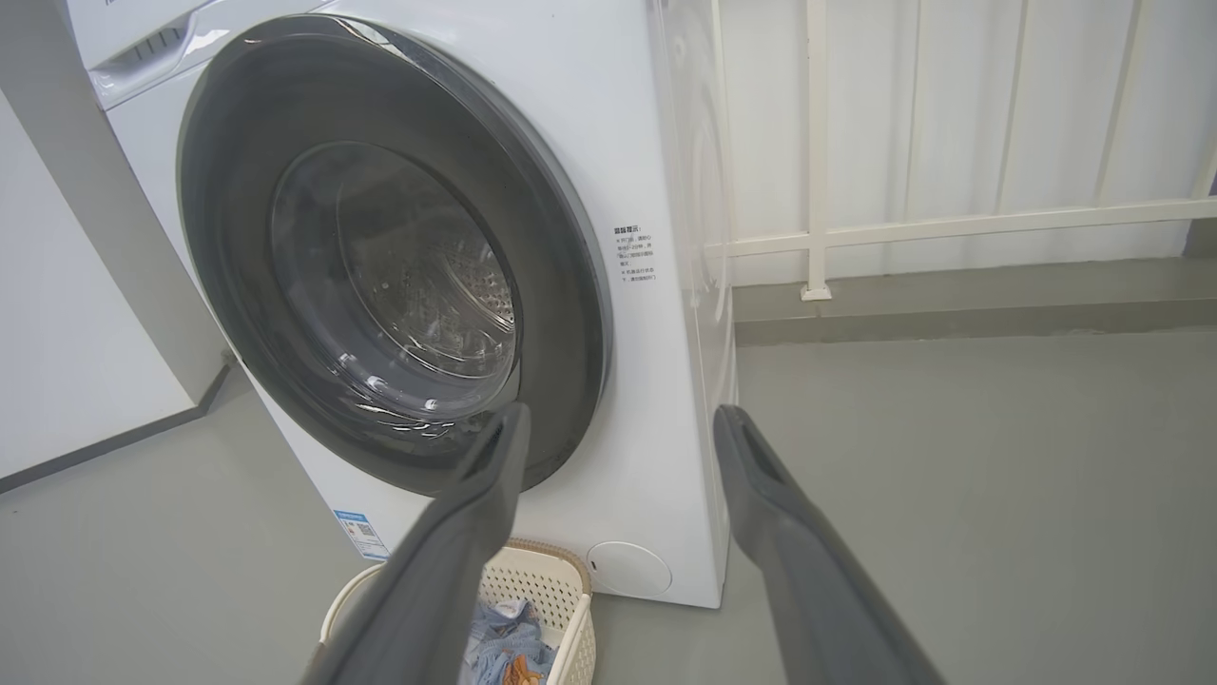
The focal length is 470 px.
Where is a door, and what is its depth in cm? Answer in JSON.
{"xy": [560, 314], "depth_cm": 39.3}
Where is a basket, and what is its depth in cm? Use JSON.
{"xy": [542, 590], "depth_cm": 60.9}
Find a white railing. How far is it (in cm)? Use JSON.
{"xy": [950, 224], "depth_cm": 108.8}
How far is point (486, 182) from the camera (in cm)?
35.9
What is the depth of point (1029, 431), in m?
0.766
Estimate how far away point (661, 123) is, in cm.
33.5
